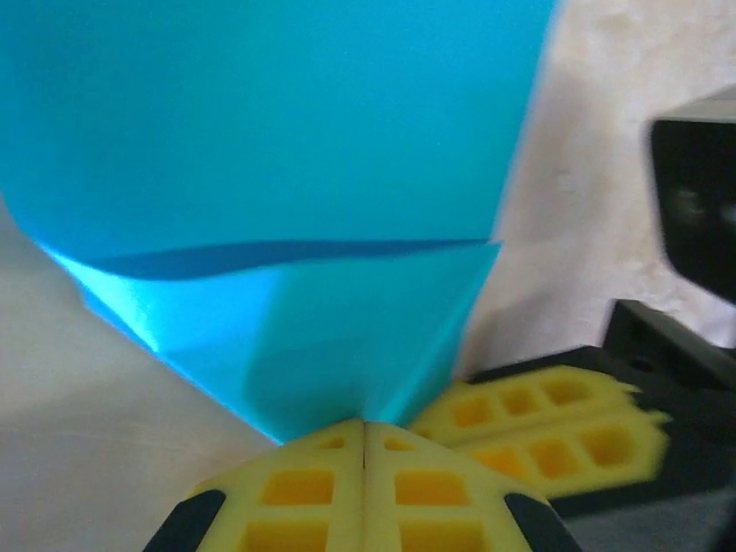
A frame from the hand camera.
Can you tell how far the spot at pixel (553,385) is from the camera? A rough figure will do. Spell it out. Twelve centimetres.
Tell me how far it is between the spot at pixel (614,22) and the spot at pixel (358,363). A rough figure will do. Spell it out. Twelve centimetres.
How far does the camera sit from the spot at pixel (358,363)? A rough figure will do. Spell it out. Nine centimetres.
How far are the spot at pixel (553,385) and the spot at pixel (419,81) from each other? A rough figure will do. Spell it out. Eight centimetres.
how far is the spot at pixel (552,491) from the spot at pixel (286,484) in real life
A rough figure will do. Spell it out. Five centimetres.
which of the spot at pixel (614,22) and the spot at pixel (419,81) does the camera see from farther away The spot at pixel (614,22).
